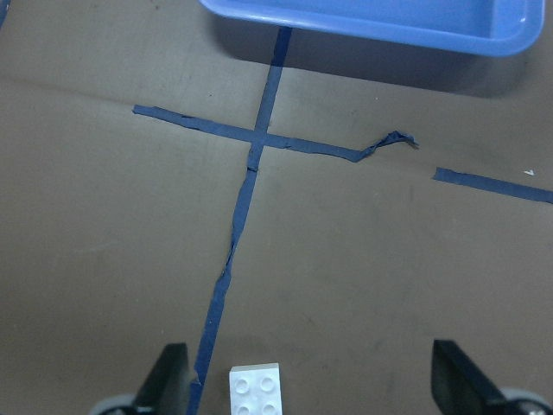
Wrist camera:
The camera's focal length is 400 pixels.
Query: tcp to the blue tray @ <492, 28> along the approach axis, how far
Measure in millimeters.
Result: 183 millimeters
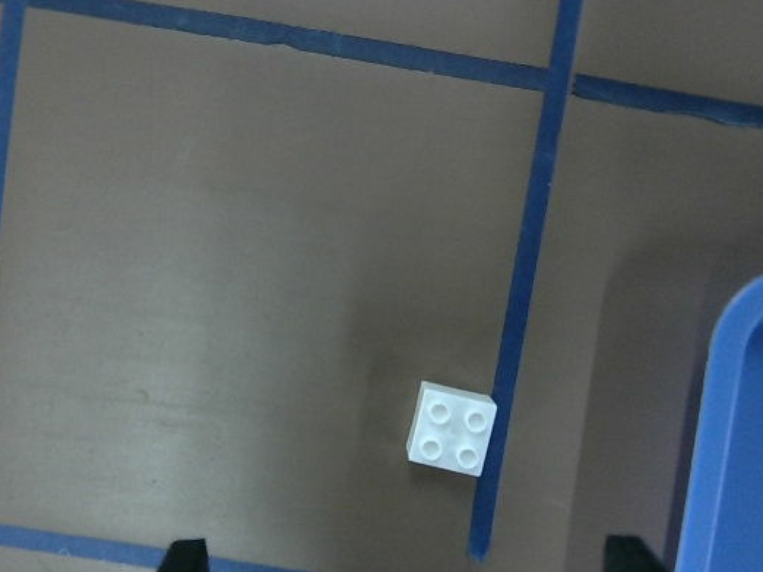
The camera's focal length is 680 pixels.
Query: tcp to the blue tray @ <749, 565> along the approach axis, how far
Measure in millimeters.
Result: 146 millimeters
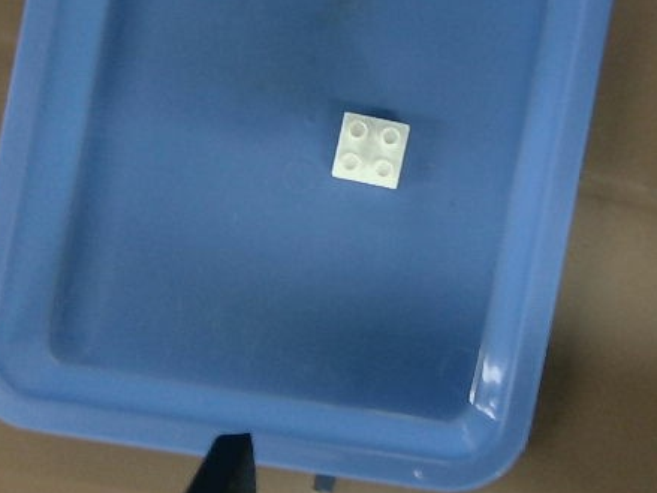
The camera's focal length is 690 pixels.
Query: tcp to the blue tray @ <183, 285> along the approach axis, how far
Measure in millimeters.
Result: 191 millimeters
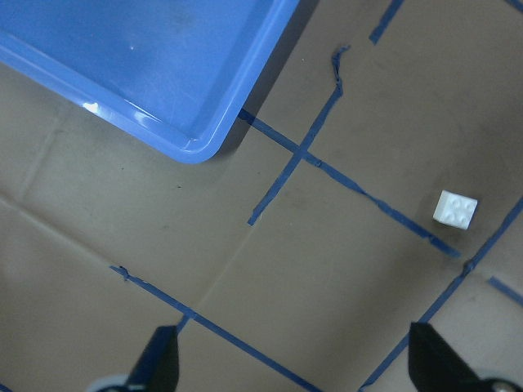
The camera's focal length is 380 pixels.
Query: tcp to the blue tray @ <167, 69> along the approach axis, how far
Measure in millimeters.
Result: 269 millimeters
